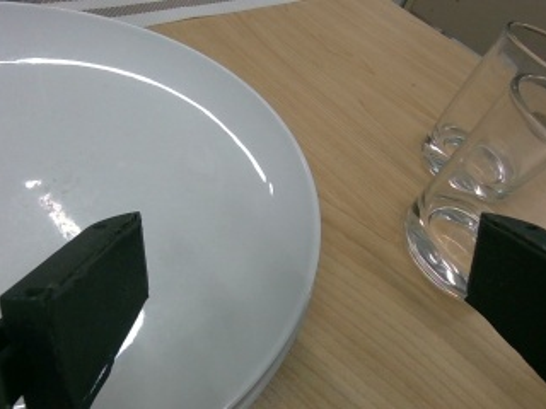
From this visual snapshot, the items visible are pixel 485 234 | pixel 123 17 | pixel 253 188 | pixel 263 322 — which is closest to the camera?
pixel 485 234

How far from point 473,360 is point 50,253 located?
0.575ft

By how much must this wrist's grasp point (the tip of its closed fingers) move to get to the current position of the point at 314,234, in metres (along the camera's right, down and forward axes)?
(0.007, 0.005, 0.032)

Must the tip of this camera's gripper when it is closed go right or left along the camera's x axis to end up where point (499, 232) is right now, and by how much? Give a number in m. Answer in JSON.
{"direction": "right", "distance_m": 0.044}

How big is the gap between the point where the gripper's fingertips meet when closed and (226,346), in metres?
0.047

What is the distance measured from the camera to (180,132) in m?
0.181

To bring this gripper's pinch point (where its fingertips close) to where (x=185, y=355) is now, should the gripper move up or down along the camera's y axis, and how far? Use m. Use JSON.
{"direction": "down", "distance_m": 0.042}

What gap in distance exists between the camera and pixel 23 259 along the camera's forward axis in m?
0.124

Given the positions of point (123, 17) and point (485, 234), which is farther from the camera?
point (123, 17)

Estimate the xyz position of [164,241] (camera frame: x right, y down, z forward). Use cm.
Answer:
(-4.2, 1.4, 14.4)

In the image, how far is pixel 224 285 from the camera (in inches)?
5.39

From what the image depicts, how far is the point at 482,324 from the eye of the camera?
0.174 meters

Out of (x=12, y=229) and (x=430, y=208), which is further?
(x=430, y=208)

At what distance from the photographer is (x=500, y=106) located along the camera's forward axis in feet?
0.464

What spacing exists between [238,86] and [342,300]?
117 mm

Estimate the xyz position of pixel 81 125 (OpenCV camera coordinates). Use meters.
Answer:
(-0.086, -0.036, 0.166)

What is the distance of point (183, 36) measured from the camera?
0.248 meters

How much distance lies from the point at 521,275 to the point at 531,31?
199 millimetres

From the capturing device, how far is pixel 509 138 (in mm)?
136

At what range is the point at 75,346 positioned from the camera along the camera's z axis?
62mm

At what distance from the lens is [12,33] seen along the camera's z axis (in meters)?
0.171

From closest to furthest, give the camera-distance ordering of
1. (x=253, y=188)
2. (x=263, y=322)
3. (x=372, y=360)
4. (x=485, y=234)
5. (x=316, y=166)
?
1. (x=485, y=234)
2. (x=263, y=322)
3. (x=372, y=360)
4. (x=253, y=188)
5. (x=316, y=166)

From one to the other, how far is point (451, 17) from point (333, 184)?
142.1 cm

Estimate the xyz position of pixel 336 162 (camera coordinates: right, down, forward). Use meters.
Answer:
(0.037, -0.024, 0.215)

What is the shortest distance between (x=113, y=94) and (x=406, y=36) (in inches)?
12.59

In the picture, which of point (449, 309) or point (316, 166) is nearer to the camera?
point (449, 309)

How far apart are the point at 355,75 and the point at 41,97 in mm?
217
